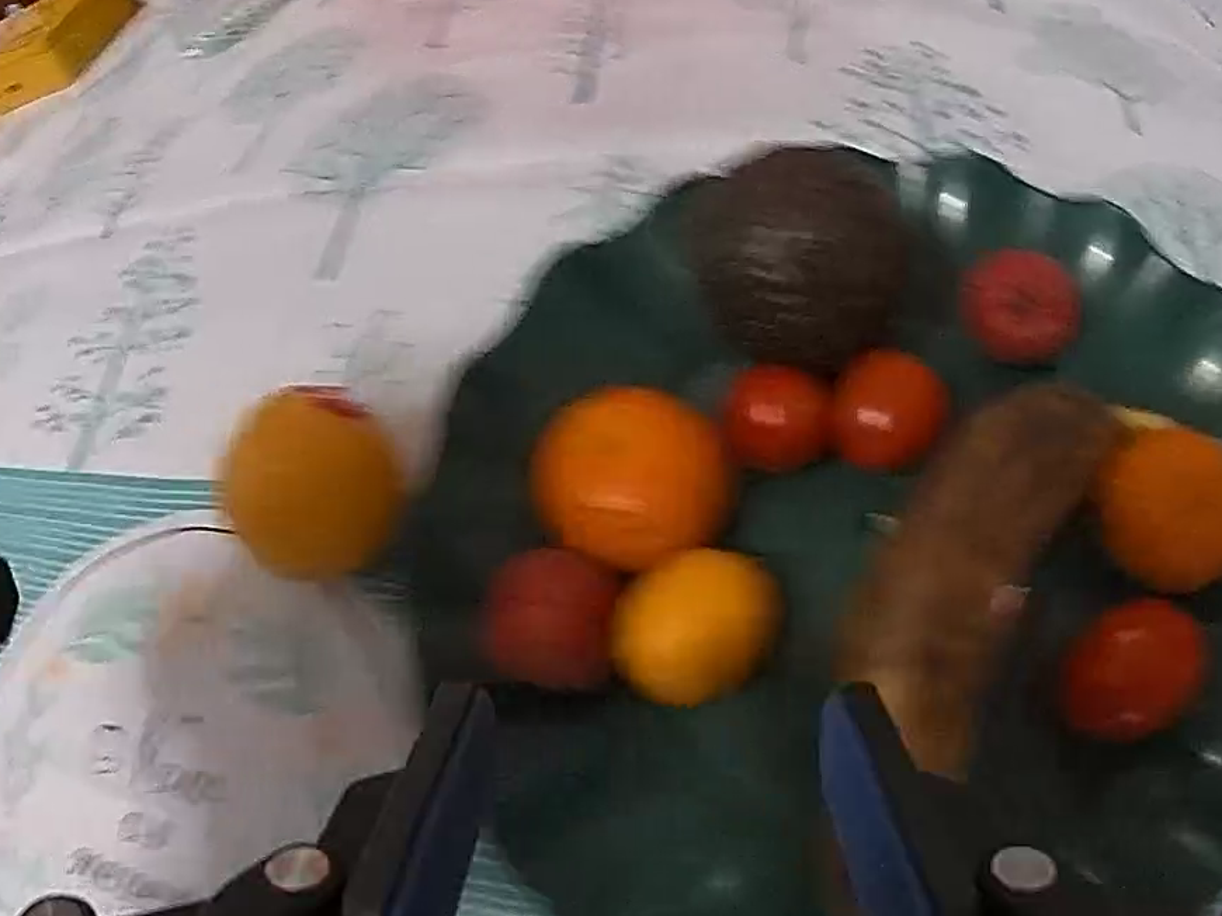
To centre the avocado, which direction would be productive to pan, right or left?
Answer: right
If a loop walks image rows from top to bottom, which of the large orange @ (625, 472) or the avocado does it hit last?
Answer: the large orange
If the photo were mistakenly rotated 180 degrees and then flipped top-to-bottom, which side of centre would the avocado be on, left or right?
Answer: left
